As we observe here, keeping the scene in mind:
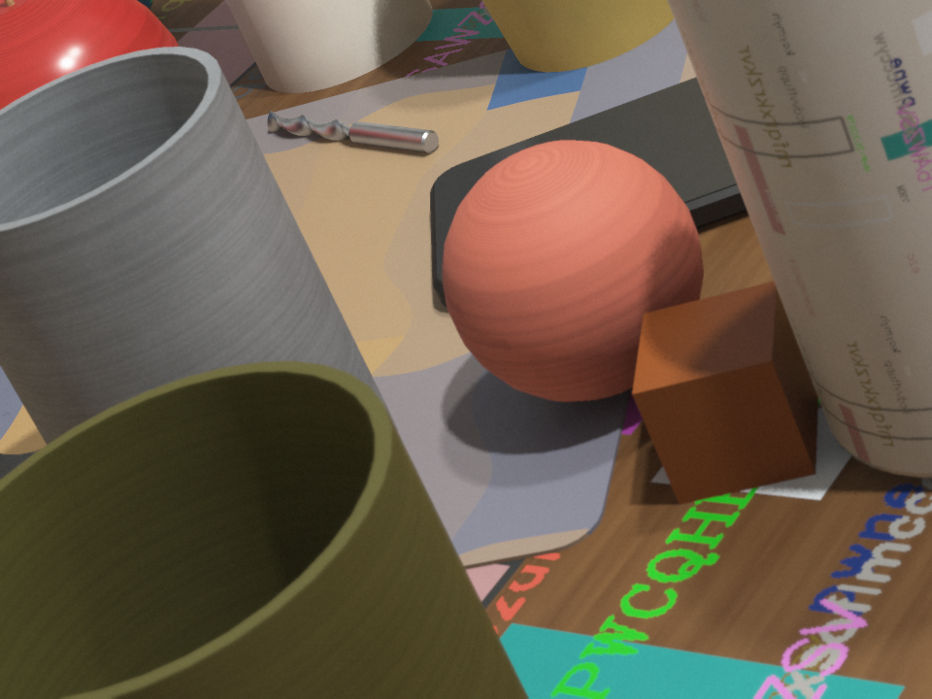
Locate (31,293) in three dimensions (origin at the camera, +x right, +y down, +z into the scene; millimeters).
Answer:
(-92, -12, 519)

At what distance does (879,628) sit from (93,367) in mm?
178

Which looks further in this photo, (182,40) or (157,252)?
(182,40)

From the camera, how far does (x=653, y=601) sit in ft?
1.628

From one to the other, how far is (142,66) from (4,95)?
0.154m

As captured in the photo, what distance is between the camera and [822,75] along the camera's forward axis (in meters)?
0.439

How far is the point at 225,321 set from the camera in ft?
1.737

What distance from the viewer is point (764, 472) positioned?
0.512m

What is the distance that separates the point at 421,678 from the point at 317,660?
0.92 inches

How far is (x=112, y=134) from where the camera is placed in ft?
1.893

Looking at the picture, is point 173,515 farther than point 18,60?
No

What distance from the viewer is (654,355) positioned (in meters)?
0.514

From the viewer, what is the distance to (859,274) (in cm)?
46.3

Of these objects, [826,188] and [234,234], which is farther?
[234,234]

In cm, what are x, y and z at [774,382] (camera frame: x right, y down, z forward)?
(6.3, 0.7, 49.9)

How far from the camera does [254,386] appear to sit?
0.437 m

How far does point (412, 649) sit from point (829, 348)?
0.131 m
